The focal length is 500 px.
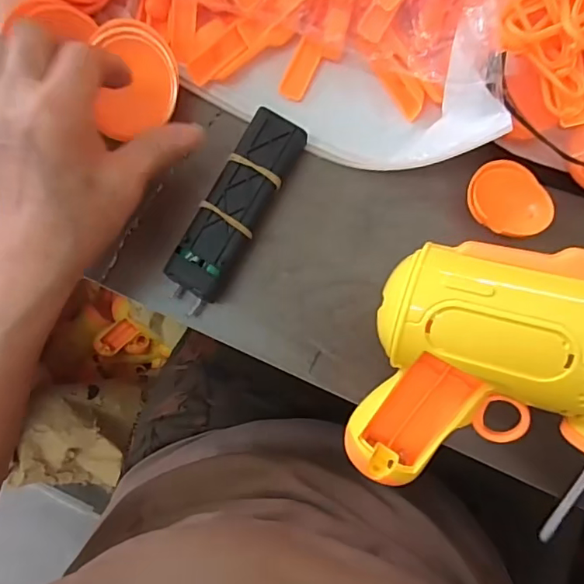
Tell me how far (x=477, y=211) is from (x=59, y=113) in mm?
216

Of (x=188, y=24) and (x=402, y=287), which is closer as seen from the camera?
(x=402, y=287)

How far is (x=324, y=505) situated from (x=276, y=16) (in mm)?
280

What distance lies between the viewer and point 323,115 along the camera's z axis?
1.035 ft

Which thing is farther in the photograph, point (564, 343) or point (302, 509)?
point (302, 509)

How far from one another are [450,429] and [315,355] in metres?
0.090

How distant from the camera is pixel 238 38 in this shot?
0.307m

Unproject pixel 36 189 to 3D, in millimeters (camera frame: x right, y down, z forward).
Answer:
(-117, -45, 228)

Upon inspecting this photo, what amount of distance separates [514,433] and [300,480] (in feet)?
0.412

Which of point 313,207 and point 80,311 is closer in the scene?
point 313,207

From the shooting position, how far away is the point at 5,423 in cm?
25.9

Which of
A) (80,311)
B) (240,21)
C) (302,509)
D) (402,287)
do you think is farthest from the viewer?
(80,311)

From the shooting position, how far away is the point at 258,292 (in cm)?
30.6

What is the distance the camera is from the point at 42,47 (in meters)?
0.240

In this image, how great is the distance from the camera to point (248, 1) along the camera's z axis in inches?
11.76

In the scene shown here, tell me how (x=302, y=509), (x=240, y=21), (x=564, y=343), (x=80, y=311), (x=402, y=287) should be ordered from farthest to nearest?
(x=80, y=311), (x=240, y=21), (x=302, y=509), (x=402, y=287), (x=564, y=343)

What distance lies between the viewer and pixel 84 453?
61.5 cm

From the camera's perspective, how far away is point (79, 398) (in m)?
0.633

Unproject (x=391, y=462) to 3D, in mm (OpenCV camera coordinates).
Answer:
(50, 87, 249)

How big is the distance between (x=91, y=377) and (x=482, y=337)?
74.3 cm

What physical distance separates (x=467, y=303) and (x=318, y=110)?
0.540 feet

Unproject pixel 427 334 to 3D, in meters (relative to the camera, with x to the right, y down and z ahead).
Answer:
(0.056, 0.019, 0.213)

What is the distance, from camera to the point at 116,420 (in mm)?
661
